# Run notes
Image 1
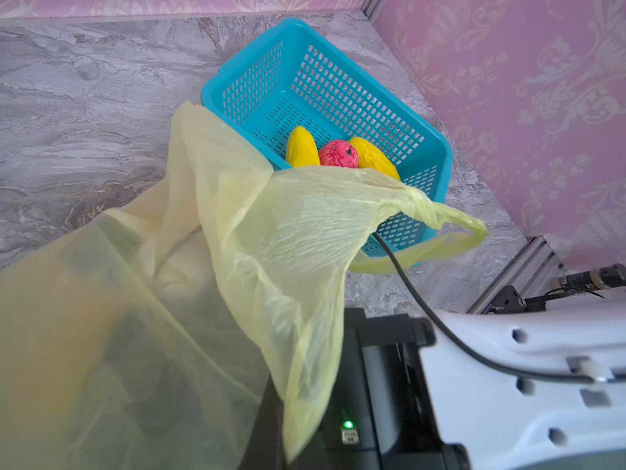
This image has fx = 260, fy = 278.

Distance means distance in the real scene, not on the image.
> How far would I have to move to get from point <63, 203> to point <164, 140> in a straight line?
15.2 centimetres
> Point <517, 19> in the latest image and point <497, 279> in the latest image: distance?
50.3 centimetres
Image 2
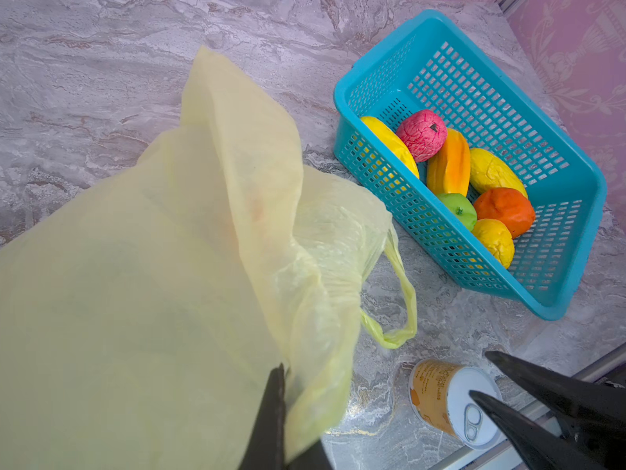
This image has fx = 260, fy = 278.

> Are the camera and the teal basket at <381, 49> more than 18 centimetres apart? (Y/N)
Y
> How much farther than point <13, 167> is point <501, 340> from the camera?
16.1 centimetres
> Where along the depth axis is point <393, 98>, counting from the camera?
48.0 centimetres
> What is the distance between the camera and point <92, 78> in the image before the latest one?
35.7 centimetres
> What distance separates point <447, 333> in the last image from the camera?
39.4 centimetres
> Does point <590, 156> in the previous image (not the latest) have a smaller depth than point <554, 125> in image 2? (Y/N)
N
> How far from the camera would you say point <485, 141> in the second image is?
46.8 centimetres
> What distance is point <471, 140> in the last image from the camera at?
47.8 centimetres
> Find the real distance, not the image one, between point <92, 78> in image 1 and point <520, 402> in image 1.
55.1 centimetres
